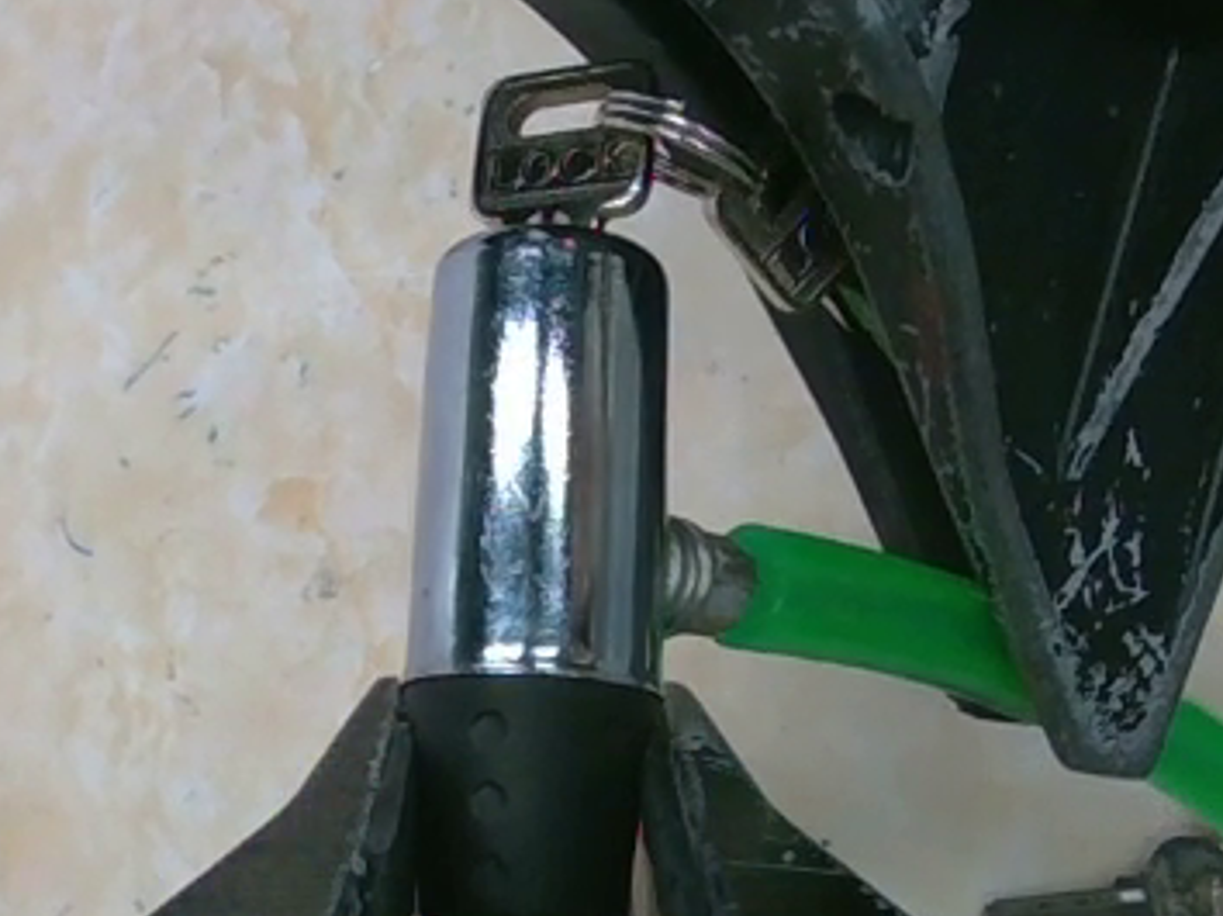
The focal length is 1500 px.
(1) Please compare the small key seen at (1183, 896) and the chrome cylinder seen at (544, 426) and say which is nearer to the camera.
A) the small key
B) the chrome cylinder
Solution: B
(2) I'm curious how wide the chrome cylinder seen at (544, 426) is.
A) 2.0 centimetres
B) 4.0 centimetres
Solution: A
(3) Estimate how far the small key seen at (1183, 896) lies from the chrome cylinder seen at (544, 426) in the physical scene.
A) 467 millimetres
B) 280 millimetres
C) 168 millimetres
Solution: C
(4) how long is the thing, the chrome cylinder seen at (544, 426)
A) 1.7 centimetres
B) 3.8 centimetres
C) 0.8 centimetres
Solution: B
